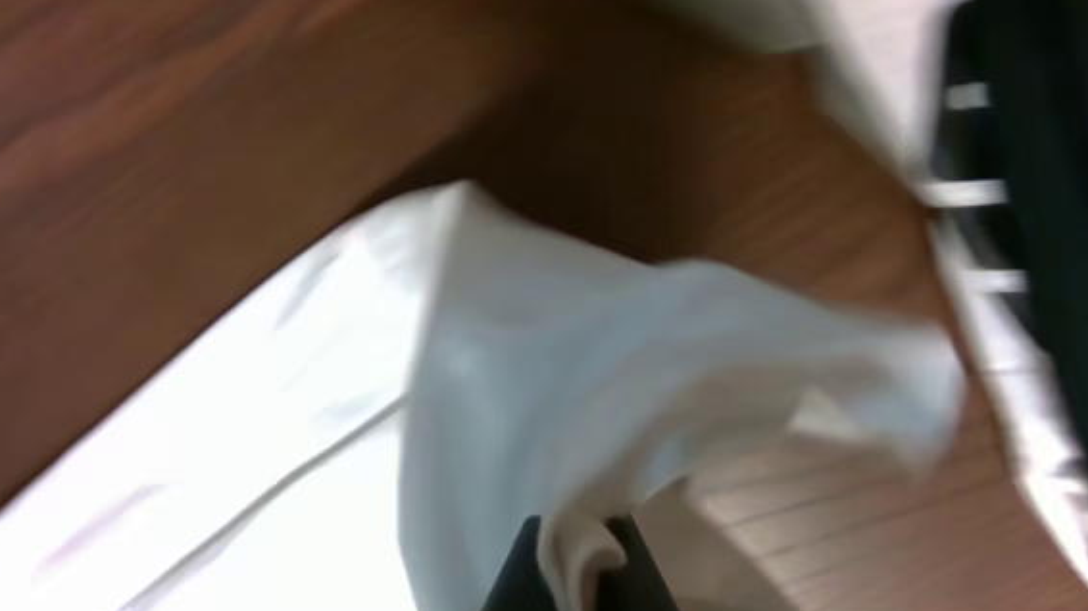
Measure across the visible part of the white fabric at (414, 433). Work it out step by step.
Physical size ≈ 34.1 cm
Edge pixels: (90, 435), (949, 430)
Apparent size = √((949 - 90)² + (435 - 430)²) = 859 px
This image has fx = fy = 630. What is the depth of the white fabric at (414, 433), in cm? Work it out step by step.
Distance = focal length · physical size / apparent size = 630 · 34.1 / 859 = 25.0 cm
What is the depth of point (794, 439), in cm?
24.2
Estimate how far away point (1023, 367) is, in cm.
21.0
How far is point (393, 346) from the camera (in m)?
0.228
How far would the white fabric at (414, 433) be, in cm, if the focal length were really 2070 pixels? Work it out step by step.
Distance = focal length · physical size / apparent size = 2070 · 34.1 / 859 = 82.2 cm
